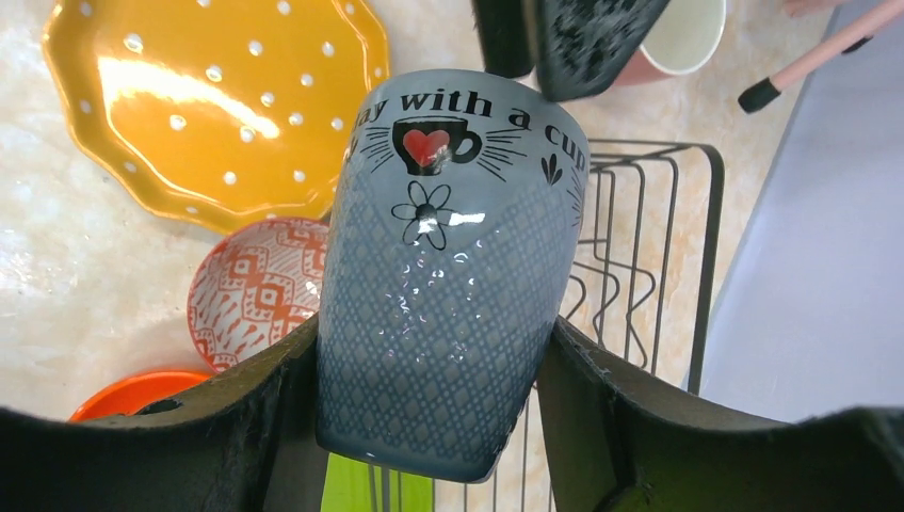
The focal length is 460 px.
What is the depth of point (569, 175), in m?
0.108
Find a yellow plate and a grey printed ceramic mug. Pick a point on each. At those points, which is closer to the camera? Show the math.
Yellow plate: at (214, 88), depth ≈ 29.1 cm
Grey printed ceramic mug: at (459, 207), depth ≈ 9.5 cm
Compare the depths: 9.5 < 29.1
Answer: grey printed ceramic mug
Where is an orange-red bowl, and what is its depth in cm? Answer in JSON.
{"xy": [145, 388], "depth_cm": 27.3}
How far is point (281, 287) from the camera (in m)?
0.333
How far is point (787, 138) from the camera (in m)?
0.528
